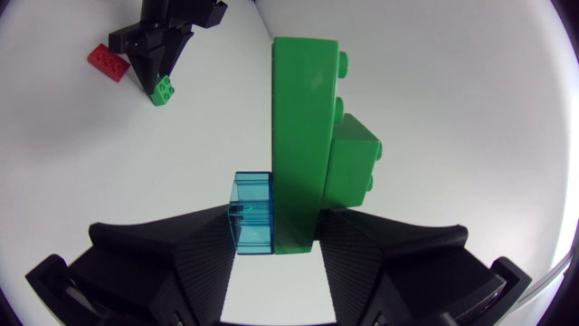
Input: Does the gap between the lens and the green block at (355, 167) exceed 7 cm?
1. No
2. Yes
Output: 2
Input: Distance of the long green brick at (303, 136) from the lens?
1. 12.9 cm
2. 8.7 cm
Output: 2
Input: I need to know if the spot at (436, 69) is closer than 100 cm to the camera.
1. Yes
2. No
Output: 1
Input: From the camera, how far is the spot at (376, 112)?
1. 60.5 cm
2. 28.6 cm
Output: 1
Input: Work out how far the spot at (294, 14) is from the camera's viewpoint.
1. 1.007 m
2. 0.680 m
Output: 2
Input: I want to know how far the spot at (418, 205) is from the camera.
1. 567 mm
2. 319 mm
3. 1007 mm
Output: 1
